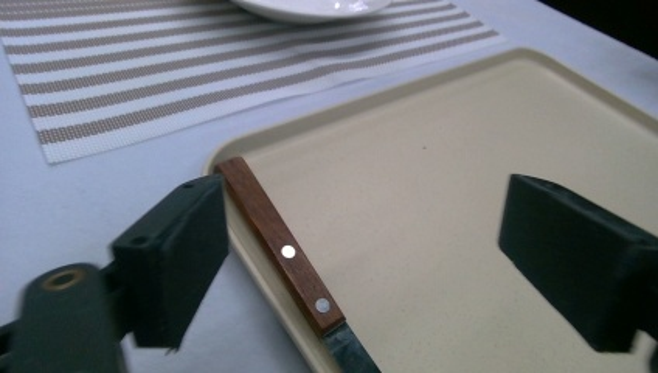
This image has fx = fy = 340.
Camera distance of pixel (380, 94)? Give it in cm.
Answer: 24.5
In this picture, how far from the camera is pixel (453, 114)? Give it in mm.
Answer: 265
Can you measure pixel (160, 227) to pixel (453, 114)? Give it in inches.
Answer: 9.7
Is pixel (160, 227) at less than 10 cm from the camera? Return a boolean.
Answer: true
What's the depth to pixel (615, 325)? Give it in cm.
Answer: 6.7
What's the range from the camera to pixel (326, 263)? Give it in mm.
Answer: 163
